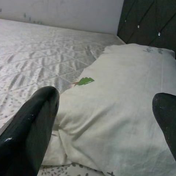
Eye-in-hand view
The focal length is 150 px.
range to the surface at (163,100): 8.7 cm
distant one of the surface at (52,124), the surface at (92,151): the surface at (92,151)
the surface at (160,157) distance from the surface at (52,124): 20.3 cm
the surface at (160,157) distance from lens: 22.4 cm
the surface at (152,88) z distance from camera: 29.8 cm
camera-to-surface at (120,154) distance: 24.5 cm
